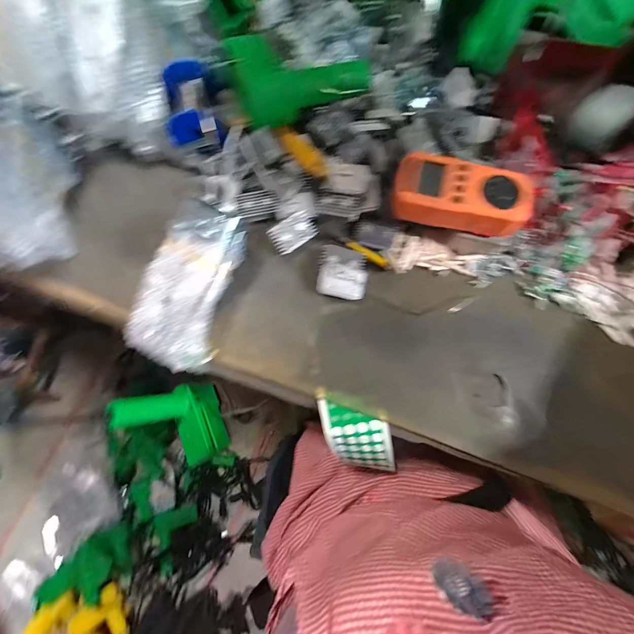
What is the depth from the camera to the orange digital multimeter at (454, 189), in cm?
30.1
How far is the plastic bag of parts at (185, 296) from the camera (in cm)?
29.1
